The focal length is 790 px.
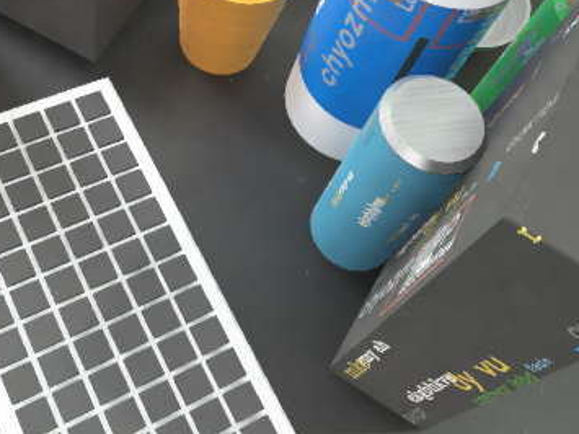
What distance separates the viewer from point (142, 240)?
434 millimetres

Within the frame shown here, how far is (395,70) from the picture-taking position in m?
0.411

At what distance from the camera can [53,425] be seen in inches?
15.08

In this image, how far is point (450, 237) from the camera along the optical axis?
32.5cm

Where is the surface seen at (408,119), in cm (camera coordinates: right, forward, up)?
(5.4, 35.9, 4.4)

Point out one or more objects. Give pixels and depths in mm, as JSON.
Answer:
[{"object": "box", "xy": [566, 198], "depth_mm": 267}, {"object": "keyboard", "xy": [108, 340], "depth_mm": 408}]

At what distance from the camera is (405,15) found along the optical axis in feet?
1.226

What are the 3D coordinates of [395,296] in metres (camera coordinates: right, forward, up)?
(0.049, 0.371, -0.036)

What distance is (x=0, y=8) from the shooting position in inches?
19.05

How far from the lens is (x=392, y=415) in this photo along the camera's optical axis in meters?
0.442

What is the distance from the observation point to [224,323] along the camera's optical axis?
42.6 centimetres
